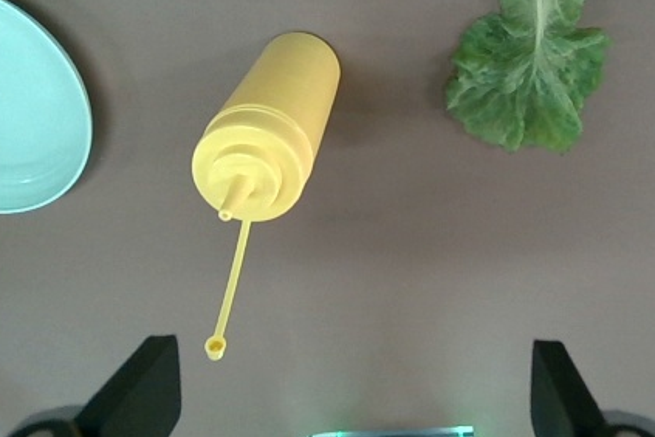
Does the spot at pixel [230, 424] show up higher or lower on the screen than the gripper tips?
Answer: Lower.
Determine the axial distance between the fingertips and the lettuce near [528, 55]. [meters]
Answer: About 0.291 meters.
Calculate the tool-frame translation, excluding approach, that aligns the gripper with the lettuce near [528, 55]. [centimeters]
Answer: Right 10.8 centimeters / up 8.6 centimeters.
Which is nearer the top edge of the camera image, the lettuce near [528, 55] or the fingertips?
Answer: The lettuce near [528, 55].
